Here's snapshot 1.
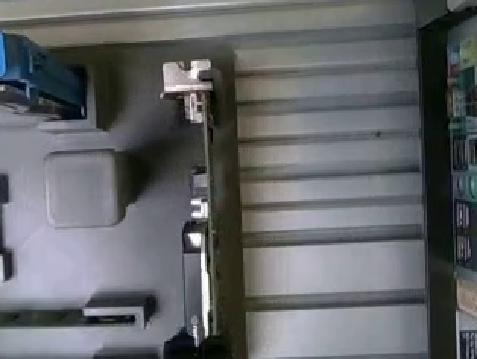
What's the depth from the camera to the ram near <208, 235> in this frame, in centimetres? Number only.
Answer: 28.6
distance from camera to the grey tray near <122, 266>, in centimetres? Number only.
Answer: 35.2
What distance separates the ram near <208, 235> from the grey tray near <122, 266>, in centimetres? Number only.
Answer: 9.0
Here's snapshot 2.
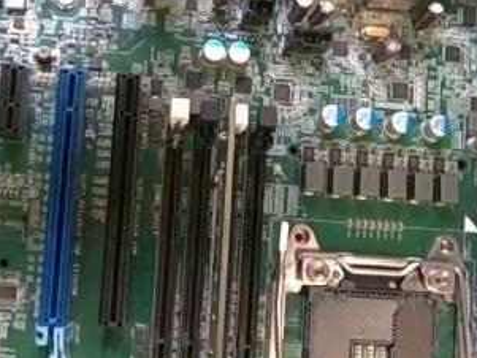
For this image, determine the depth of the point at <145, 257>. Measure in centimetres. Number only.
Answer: 22.1
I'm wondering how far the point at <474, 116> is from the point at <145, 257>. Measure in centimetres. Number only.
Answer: 13.7
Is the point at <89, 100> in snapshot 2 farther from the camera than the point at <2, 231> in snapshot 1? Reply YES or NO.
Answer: NO.
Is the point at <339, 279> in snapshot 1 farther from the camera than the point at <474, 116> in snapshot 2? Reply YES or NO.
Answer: YES.
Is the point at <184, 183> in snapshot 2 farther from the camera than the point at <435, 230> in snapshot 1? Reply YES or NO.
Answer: NO.
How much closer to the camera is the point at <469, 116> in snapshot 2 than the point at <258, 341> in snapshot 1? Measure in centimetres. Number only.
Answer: 11.6
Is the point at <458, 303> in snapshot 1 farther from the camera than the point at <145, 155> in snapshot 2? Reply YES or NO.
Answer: YES.
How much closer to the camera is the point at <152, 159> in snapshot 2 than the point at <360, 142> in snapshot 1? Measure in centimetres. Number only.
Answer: 14.1
